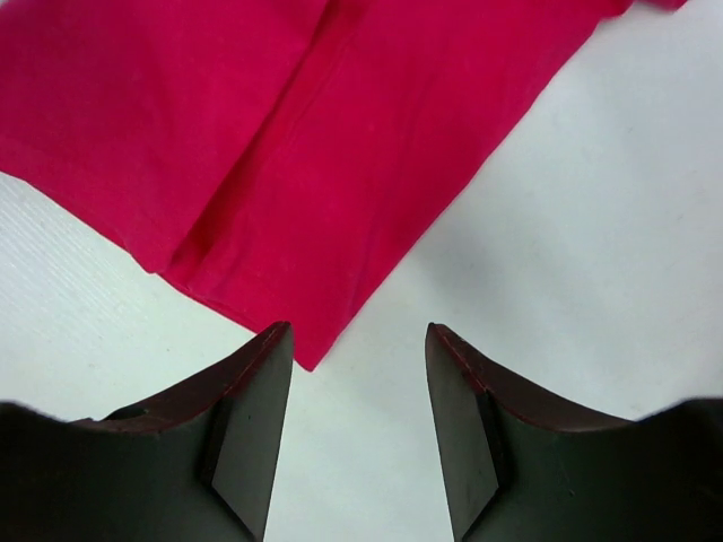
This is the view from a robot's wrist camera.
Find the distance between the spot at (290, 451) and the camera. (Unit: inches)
Around 12.3 inches

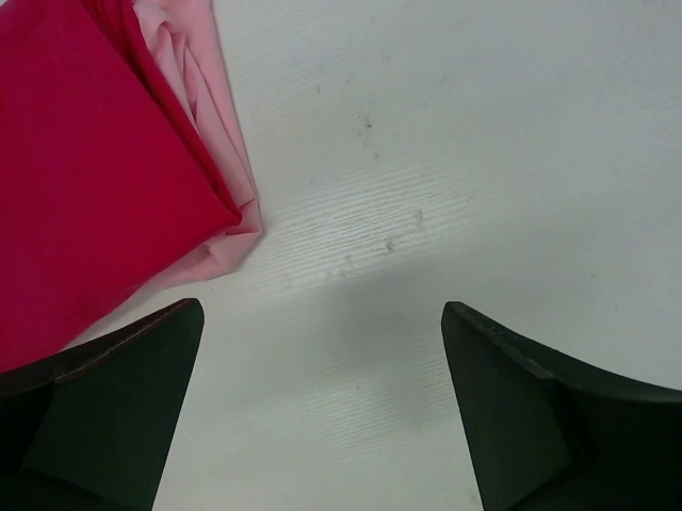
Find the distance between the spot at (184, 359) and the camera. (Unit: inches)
Around 5.5 inches

